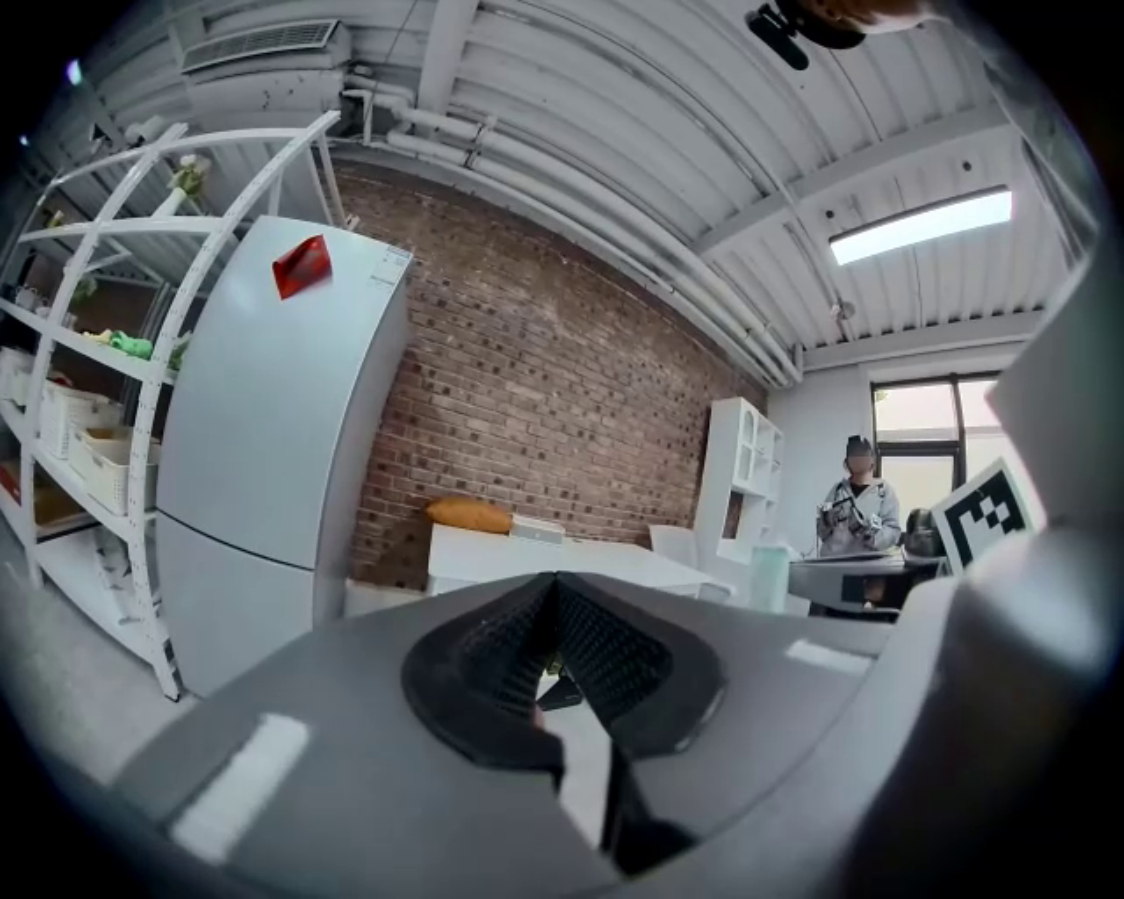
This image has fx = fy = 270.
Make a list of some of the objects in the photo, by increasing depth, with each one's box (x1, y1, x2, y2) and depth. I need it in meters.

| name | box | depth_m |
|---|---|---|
| white desk | [427, 523, 725, 597] | 0.753 |
| orange pillow | [427, 497, 513, 534] | 1.076 |
| white cabinet | [694, 399, 783, 592] | 2.246 |

